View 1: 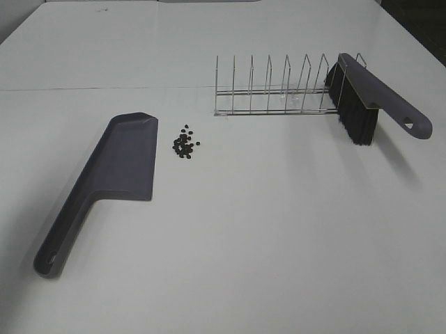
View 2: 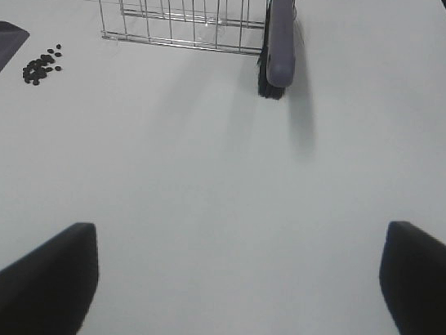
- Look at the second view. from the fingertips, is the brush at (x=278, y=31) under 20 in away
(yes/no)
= Yes.
